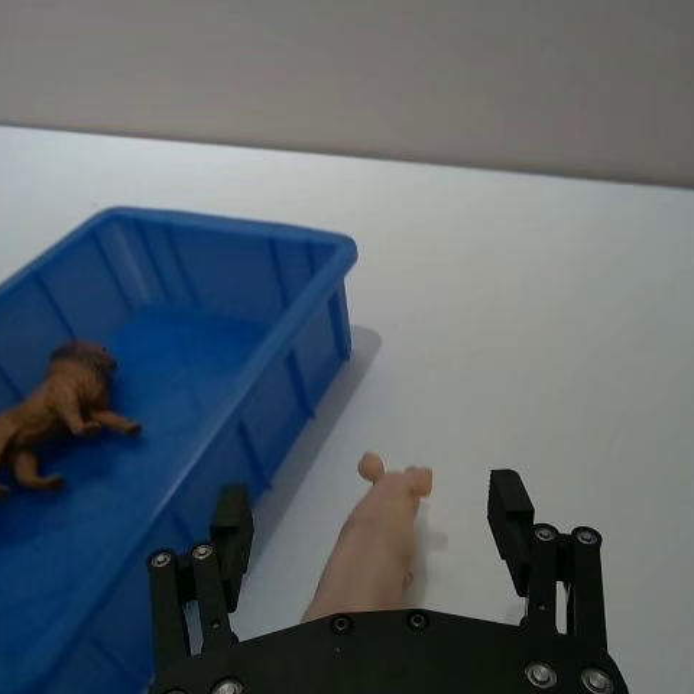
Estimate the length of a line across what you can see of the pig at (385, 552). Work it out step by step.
Real span ≈ 2.9 cm
Endpoints: (338, 535), (413, 562)
Span in the image = sqrt((413 - 338)^2 + (562 - 535)^2) = 80 px
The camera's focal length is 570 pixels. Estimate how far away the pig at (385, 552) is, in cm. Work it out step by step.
Depth = focal length * real span / span in the image = 570 * 2.9 / 80 = 20.7 cm
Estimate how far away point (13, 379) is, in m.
0.31
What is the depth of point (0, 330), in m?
0.30
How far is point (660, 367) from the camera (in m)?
0.31
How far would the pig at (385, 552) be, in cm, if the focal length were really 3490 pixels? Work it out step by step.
Depth = focal length * real span / span in the image = 3490 * 2.9 / 80 = 126.5 cm
